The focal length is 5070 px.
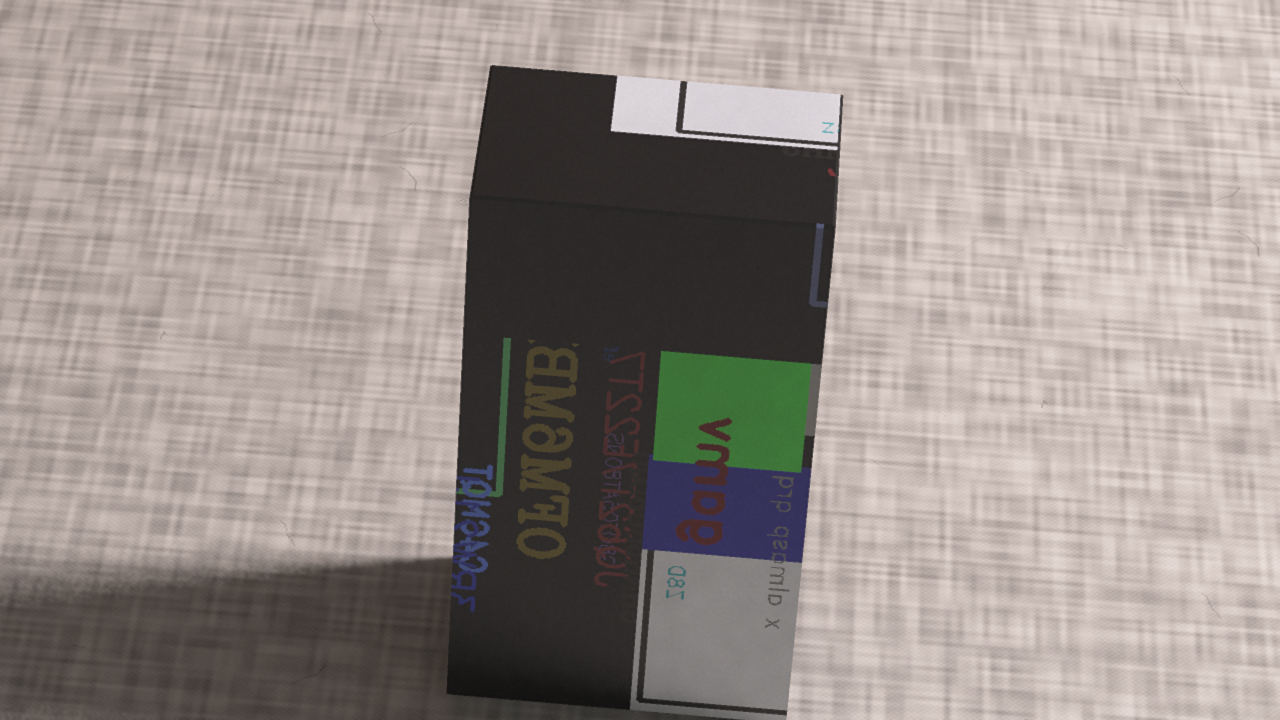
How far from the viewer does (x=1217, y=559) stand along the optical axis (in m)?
1.416

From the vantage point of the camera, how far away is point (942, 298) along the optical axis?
1.506m

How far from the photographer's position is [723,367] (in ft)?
4.196

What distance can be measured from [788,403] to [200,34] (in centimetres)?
37.4

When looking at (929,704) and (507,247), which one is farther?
(929,704)

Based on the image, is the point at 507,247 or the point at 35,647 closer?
the point at 507,247

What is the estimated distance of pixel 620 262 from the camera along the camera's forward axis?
1261mm

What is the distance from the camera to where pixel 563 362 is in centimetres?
128.1

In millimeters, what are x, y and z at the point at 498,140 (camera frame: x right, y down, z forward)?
(-36, -55, 1272)

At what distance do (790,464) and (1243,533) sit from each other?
0.186m

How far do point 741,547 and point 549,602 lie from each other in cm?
5.4

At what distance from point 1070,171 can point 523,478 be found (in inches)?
12.49

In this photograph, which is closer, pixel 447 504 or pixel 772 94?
pixel 772 94

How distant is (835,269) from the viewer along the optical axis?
151.5cm

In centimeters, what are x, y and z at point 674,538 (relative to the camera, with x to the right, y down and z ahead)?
(0.9, 4.6, 131.4)

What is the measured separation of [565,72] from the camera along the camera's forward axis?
1297 mm

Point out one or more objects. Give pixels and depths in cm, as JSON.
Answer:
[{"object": "box", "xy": [639, 390], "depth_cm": 128.5}]

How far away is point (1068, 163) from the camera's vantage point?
5.137 feet
